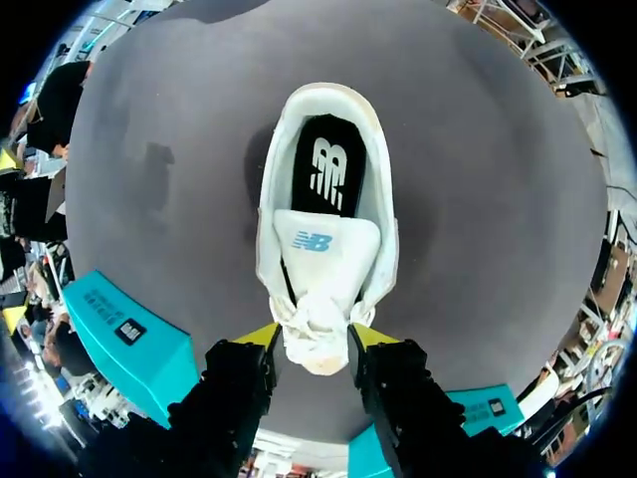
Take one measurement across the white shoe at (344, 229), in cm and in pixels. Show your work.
Real size ≈ 9.1 cm
Endpoints: (259, 229), (396, 229)
Apparent size = 396 - 259 = 137 px
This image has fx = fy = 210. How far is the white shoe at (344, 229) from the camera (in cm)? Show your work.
Distance from the camera = focal length × real size / apparent size = 210 × 9.1 / 137 = 13.9 cm
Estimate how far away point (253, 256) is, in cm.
24.3
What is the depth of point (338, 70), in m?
0.171
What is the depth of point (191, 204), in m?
0.234
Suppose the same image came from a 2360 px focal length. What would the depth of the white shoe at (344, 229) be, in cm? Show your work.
Distance from the camera = focal length × real size / apparent size = 2360 × 9.1 / 137 = 156.8 cm
